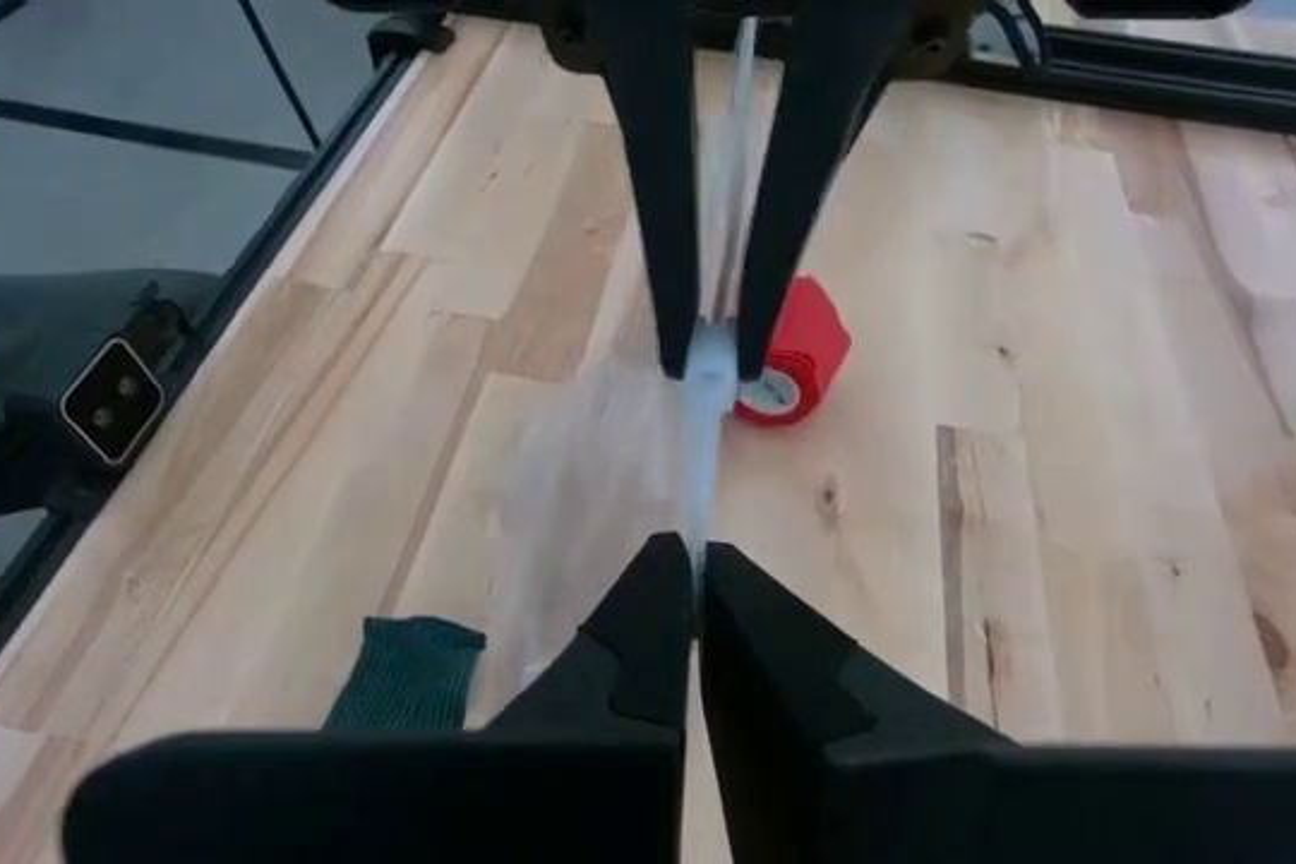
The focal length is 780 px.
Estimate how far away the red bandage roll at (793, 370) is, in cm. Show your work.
Real span: about 6.5 cm
Edges: (766, 425), (829, 298)
Apparent span = sqrt((829 - 766)^2 + (425 - 298)^2) = 142 px
Depth = focal length * real span / apparent span = 780 * 6.5 / 142 = 35.7 cm
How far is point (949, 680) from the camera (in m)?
0.305
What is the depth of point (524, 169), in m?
0.486
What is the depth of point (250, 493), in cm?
34.2
